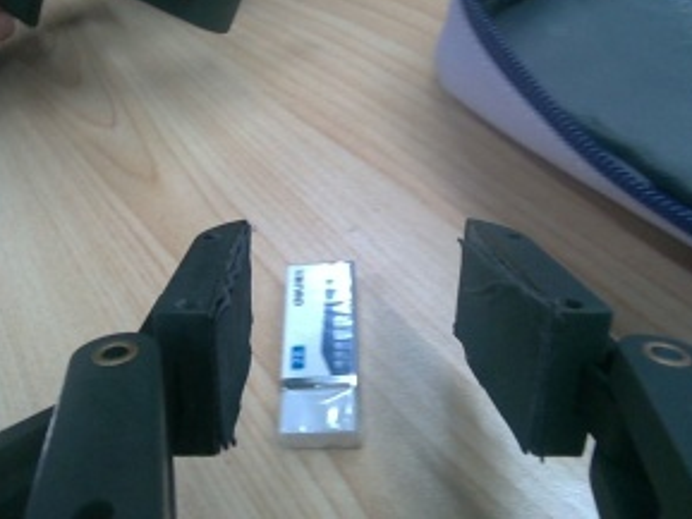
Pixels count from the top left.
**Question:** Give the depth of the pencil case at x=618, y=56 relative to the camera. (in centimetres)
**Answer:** Looks like 17 centimetres.

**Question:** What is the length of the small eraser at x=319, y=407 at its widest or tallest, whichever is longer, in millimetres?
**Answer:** I'd put the small eraser at x=319, y=407 at 43 millimetres.

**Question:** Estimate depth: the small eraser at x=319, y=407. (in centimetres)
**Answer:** I'd estimate 11 centimetres.

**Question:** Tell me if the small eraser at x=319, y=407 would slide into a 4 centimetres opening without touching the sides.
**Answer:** yes

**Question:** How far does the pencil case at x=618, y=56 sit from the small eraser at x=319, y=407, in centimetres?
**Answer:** Approximately 15 centimetres.

